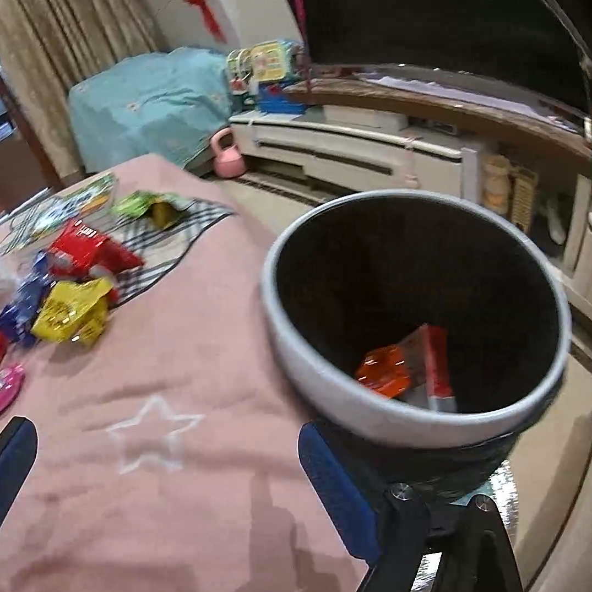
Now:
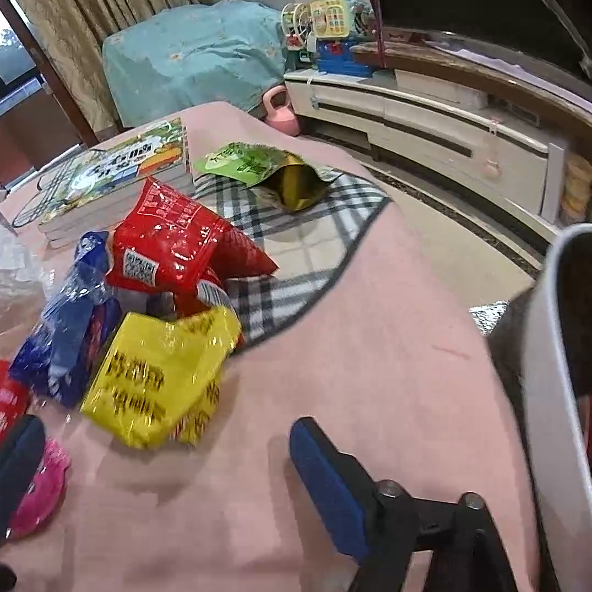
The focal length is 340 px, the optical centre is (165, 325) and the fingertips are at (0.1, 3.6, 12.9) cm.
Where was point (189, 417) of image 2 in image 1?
[83, 328]
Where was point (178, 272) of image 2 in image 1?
[81, 261]
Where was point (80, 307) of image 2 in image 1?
[35, 286]
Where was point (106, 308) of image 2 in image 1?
[49, 286]
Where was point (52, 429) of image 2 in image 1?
[17, 358]
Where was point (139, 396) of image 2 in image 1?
[59, 319]
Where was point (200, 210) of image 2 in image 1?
[94, 232]
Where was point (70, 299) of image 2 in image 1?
[30, 281]
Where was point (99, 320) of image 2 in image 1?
[45, 293]
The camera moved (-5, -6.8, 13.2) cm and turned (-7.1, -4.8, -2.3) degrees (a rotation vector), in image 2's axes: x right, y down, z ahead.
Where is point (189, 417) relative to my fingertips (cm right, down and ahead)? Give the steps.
In image 1: (83, 328)
Lens distortion: small
With the camera's turn undone = (83, 328) rotated by (7.1, 4.8, 2.3) degrees = (113, 283)
Shift in y = 283 - 417 = -134 px
Pixels from centre = 283 - 325 = -42 px
Depth = (focal length * move down - pixels from centre * move ahead) / shift = (340 * (-6.8) - (-42) * 13.2) / (-134) = (-2312 - (-554.4)) / (-134) = -1757.6 / (-134) = 13.1 cm
Right of the camera: about 1.0 cm
Down from the camera: about 3.7 cm
Offset = (right, down, depth) - fingertips = (1.0, 3.7, 13.1) - (0.1, 3.6, 12.9) = (0.9, 0.1, 0.2) cm
Between the fingers? yes
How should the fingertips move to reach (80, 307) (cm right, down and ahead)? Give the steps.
In image 1: (35, 286)
Lens distortion: too large to triangulate
Estimated depth: about 16.5 cm
Right of the camera = (x - centre x) * depth / focal length = (80 - 165) * 16.5 / 340 = -4.1 cm
Down from the camera = (y - centre y) * depth / focal length = (307 - 325) * 16.5 / 340 = -0.9 cm
Offset = (right, down, depth) - fingertips = (-4.1, -0.9, 16.5) - (0.1, 3.6, 12.9) = (-4.2, -4.5, 3.6) cm
Between the fingers? no
